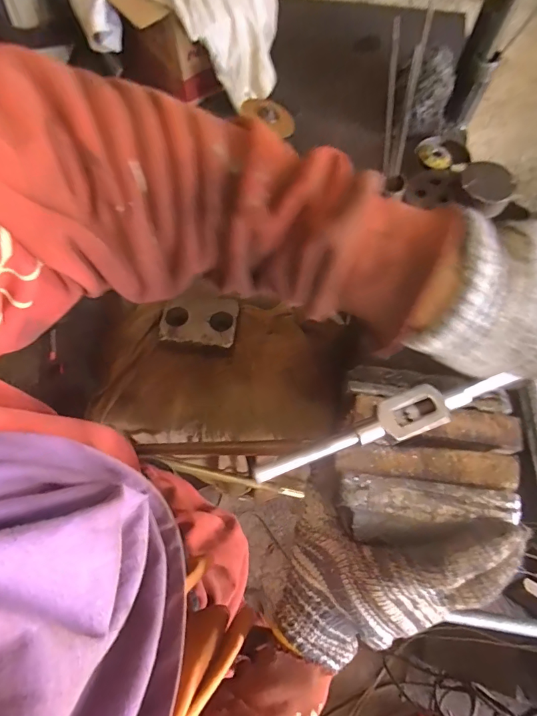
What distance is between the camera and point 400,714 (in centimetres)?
100.5

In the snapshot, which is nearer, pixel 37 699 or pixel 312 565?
pixel 37 699

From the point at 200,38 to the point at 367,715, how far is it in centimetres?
147.9

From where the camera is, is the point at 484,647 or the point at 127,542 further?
the point at 484,647

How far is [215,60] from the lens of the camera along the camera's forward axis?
60.9 cm

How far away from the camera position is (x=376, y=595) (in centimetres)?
27.3

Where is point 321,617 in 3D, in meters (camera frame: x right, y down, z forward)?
(0.039, 0.197, 0.299)

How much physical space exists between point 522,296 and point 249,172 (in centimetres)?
15.6

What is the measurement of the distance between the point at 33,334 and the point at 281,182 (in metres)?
0.195

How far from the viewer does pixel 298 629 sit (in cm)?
29.8

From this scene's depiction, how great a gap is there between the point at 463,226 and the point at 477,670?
118.3 cm

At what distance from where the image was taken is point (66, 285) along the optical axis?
0.876ft

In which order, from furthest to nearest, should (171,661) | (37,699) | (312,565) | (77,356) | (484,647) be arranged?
1. (484,647)
2. (77,356)
3. (312,565)
4. (171,661)
5. (37,699)

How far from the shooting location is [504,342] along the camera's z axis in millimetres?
229

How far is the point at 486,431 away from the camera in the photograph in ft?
0.999

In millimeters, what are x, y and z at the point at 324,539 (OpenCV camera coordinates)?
(42, 139, 304)

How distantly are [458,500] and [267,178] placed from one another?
0.787 ft

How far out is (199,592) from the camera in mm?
399

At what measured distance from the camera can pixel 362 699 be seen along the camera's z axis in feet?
3.458

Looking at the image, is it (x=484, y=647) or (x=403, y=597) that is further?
(x=484, y=647)

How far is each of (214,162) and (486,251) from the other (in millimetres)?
148

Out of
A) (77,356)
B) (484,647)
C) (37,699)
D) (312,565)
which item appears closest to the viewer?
(37,699)

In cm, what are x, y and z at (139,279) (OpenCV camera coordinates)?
(-8.4, -5.0, 26.7)
